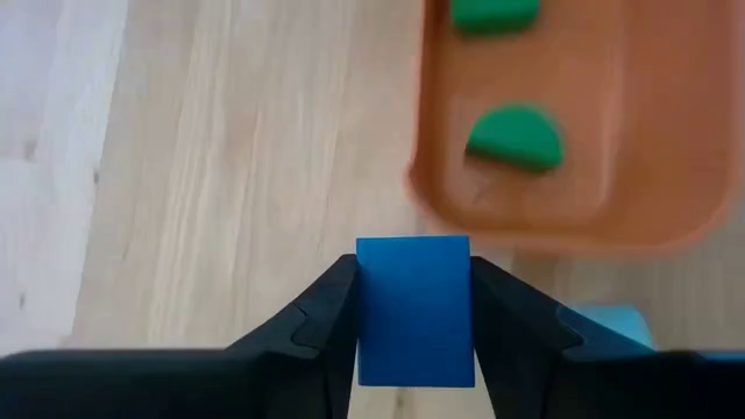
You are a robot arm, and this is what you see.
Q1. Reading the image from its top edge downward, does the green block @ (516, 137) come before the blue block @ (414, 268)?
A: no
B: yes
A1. B

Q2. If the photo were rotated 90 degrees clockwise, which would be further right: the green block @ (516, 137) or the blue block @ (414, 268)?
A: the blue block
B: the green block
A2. B

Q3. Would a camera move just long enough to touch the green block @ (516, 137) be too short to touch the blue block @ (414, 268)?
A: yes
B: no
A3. B

